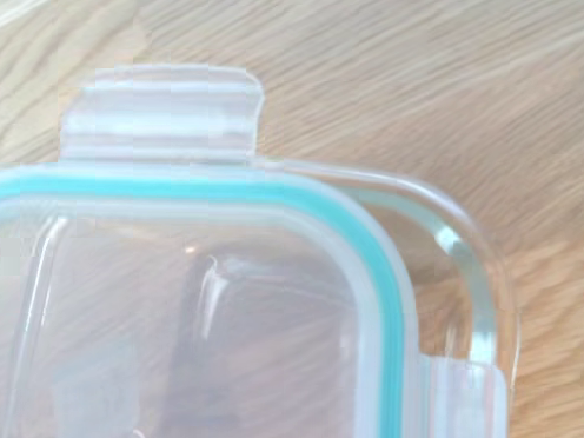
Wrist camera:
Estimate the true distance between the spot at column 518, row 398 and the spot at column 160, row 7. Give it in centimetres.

approx. 17.7 centimetres

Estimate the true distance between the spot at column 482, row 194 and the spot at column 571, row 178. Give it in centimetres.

approx. 2.4 centimetres

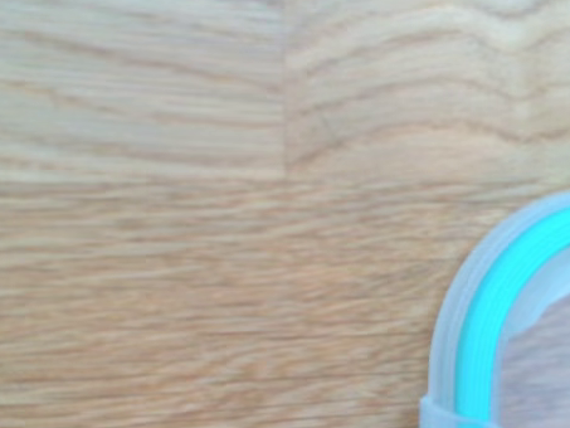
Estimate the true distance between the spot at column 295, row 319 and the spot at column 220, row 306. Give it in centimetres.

approx. 1.4 centimetres

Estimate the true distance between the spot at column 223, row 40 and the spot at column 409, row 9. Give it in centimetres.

approx. 3.7 centimetres

